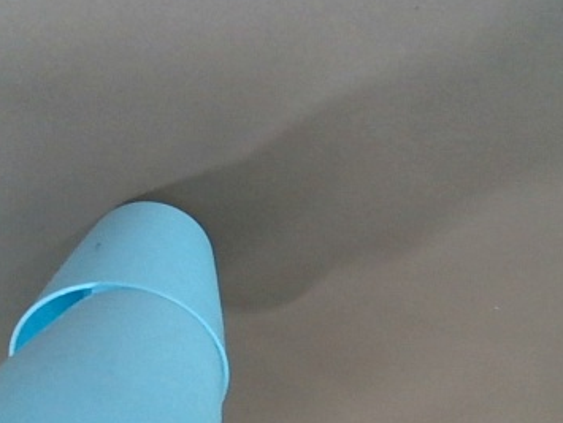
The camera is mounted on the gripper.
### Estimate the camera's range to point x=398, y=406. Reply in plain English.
In this image, the depth of point x=398, y=406 is roughly 32.4 cm.

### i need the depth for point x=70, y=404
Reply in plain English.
The camera is separated from point x=70, y=404 by 12.2 cm.

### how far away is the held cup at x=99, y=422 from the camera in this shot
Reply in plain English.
Measured from the camera, the held cup at x=99, y=422 is 12.0 cm away.

